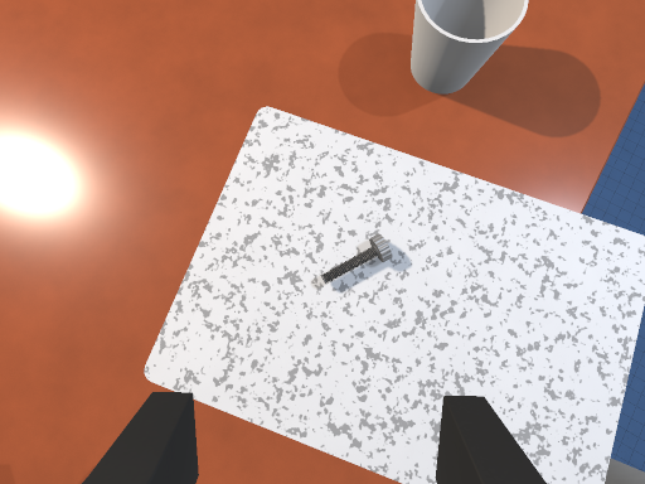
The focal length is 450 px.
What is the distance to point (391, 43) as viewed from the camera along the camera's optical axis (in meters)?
0.446

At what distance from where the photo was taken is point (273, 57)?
0.443 metres

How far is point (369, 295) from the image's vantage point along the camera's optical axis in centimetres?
39.3

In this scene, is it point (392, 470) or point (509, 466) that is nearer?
point (509, 466)

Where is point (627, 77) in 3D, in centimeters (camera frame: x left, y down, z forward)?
(-29.7, -16.0, 43.7)

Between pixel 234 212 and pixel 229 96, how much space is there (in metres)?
0.117

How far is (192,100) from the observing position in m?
0.434

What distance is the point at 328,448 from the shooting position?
367 millimetres

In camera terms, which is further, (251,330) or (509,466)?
(251,330)

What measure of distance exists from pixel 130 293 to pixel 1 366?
12.1 centimetres

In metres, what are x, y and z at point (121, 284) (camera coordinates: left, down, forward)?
(0.177, 0.037, 0.396)

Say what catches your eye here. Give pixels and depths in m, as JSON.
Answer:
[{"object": "bolt", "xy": [362, 257], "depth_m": 0.384}, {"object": "cup", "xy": [452, 54], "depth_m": 0.360}]

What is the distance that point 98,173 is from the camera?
0.418 m

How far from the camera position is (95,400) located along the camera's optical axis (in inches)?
14.79

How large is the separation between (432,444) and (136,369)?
0.835 feet

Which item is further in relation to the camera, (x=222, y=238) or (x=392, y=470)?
(x=222, y=238)

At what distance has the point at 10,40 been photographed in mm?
448

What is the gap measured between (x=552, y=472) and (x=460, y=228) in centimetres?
21.1
